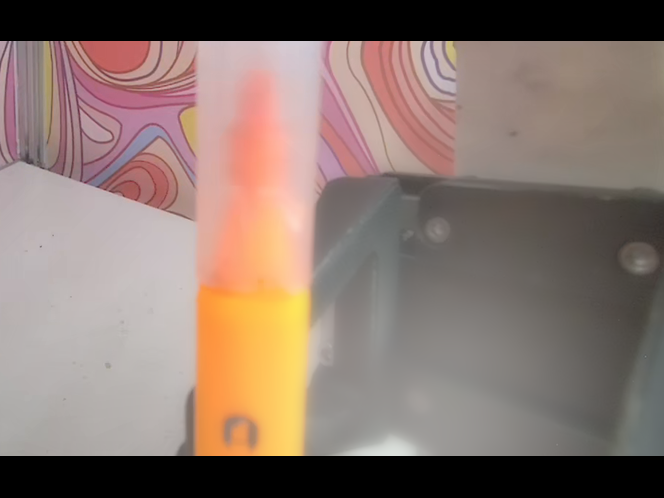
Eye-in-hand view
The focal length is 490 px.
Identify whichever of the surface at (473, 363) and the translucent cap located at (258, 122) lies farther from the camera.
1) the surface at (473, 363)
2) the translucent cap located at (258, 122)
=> 1) the surface at (473, 363)
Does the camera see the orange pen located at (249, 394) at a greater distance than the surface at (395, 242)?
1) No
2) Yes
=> 1) No
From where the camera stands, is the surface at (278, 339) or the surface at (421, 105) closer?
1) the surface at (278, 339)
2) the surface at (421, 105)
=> 1) the surface at (278, 339)
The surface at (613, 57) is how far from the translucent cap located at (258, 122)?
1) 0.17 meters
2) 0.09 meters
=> 2) 0.09 meters
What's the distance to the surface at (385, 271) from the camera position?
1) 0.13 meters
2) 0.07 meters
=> 1) 0.13 meters
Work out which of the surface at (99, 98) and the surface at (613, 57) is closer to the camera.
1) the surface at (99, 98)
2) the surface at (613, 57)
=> 2) the surface at (613, 57)
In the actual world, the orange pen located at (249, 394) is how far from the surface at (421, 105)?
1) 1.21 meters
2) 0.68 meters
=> 2) 0.68 meters
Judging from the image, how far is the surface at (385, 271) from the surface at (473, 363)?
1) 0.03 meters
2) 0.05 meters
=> 1) 0.03 meters
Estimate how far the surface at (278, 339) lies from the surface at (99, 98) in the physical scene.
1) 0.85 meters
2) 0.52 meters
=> 1) 0.85 meters
